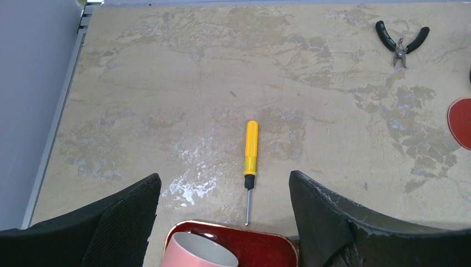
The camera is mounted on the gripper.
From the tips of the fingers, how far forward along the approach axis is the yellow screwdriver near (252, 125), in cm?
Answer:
16.7 centimeters.
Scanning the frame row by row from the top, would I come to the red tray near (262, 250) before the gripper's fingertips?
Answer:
No.
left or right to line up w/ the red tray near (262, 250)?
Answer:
Right.
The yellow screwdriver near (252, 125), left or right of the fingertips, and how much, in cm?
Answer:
Right by 2.8 centimeters.
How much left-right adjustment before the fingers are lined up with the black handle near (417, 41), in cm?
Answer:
Right by 30.4 centimeters.
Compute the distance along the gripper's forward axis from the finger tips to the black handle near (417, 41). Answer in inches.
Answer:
11.7 inches.
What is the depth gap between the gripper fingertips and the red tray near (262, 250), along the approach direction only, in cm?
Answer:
1.6 centimeters.
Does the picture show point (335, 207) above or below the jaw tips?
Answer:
Below.
